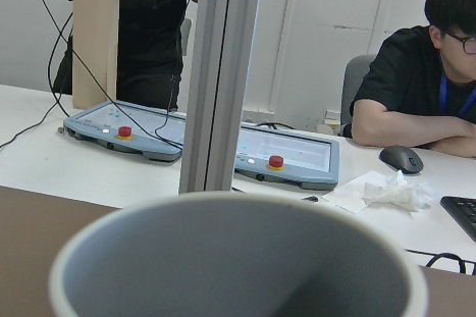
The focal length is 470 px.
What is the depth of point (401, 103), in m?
1.223
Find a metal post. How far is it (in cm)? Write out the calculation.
Location: (219, 42)
Opposite edges: (195, 37), (252, 44)
Size in the image = √((252 − 195)² + (44 − 37)²) = 57 px
Actual size ≈ 6.0 cm
Depth = focal length × actual size ÷ size in the image = 470 × 6.0 ÷ 57 = 49.5 cm
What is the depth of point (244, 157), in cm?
98.7
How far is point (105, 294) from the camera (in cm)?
13.5
